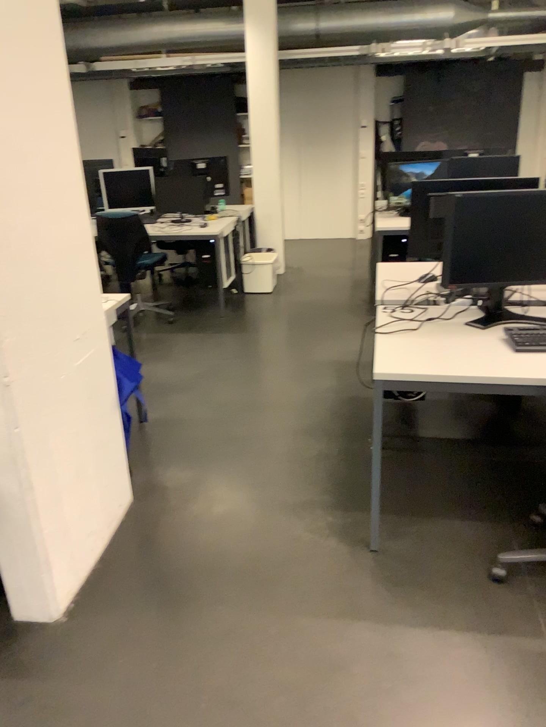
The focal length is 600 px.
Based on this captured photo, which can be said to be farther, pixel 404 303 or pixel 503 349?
pixel 404 303

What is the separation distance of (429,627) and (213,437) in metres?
1.54

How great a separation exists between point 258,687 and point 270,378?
226 centimetres

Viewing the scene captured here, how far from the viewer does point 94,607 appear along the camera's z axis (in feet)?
6.73

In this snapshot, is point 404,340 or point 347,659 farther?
point 404,340

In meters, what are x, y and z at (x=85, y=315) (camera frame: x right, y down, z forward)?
(-0.67, -0.14, 2.15)

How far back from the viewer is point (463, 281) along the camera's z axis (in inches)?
94.3

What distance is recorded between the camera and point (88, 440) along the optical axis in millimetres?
2203

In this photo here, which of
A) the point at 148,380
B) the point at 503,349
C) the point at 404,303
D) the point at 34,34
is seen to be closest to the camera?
the point at 34,34

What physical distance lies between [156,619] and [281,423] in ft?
4.72

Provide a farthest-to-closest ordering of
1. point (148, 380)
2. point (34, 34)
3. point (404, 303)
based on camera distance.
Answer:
point (148, 380), point (404, 303), point (34, 34)

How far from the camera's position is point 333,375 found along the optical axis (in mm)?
3834

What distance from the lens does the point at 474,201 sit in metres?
2.38

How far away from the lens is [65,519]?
2.03 m

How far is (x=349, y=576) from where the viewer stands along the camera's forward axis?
214 centimetres

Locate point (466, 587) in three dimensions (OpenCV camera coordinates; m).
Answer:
(0.67, 0.80, 2.07)

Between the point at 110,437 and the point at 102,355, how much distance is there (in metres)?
0.36

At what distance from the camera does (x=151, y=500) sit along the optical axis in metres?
2.64

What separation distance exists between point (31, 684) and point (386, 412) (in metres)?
2.13

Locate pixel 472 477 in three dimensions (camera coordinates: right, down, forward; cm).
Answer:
(90, 54, 270)

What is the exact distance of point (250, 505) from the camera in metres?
2.58

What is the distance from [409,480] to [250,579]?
91 cm

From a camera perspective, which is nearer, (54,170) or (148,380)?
(54,170)
